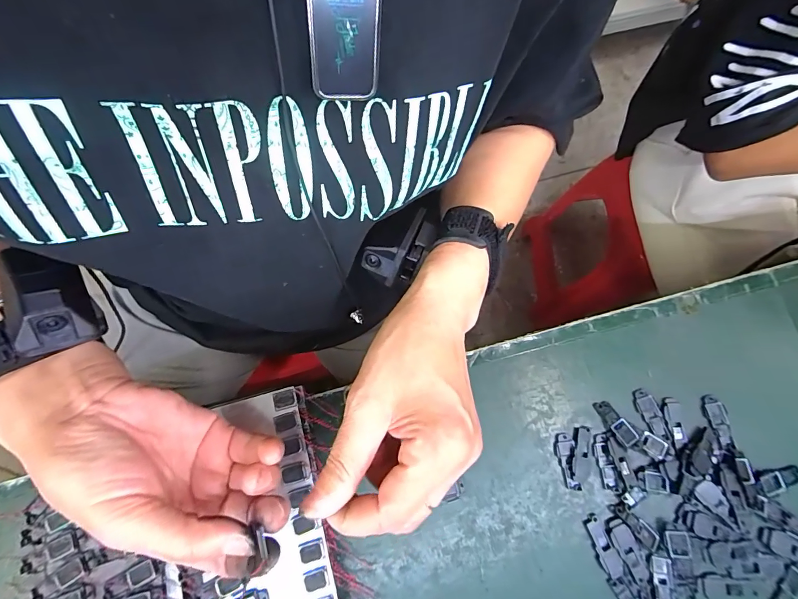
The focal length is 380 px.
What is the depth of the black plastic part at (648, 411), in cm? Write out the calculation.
Edges: (637, 389), (667, 439)
Actual size ≈ 4.6 cm
Size in pixels = √((667 - 637)² + (439 - 389)²) = 58 px
Depth = focal length × actual size / size in pixels = 380 × 4.6 / 58 = 30.1 cm
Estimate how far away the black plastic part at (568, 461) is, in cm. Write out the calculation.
Edges: (563, 432), (569, 489)
Actual size ≈ 4.4 cm
Size in pixels = √((569 - 563)² + (489 - 432)²) = 57 px
Depth = focal length × actual size / size in pixels = 380 × 4.4 / 57 = 29.3 cm
